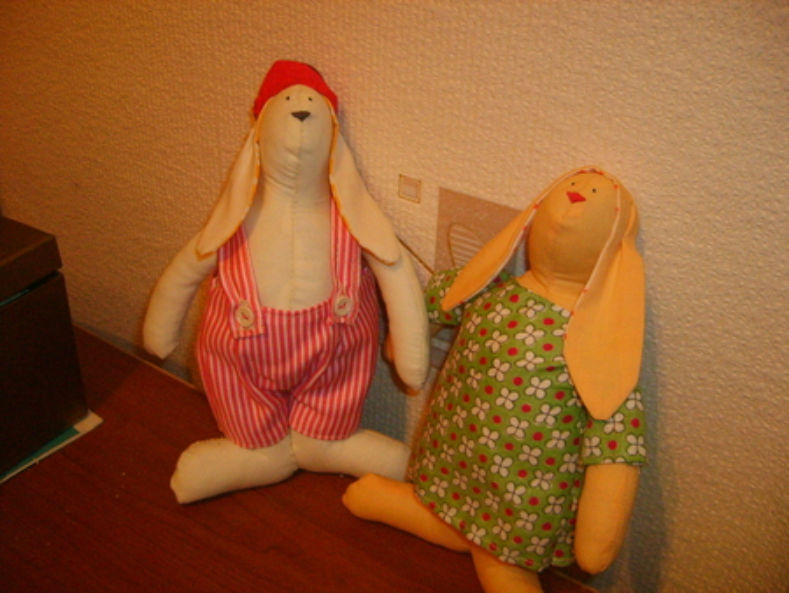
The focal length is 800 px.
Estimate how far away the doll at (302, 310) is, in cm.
57.5
